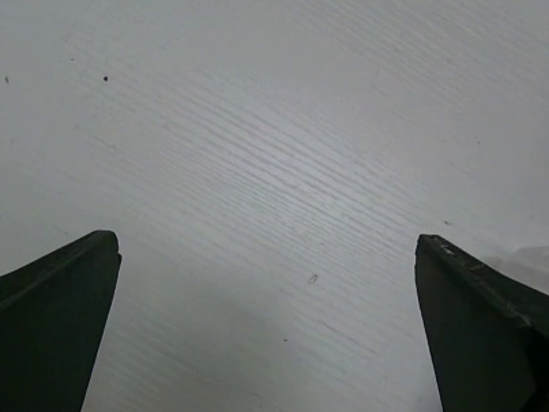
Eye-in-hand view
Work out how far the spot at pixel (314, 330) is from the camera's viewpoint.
About 24.8cm.
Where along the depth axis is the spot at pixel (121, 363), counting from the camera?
Close to 23.1cm.
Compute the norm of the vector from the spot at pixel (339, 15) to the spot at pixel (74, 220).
That's roughly 16.6cm.
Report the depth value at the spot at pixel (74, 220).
Around 23.6cm.
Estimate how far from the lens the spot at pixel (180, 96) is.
It's roughly 25.3cm from the lens.
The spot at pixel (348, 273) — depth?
Close to 25.5cm.
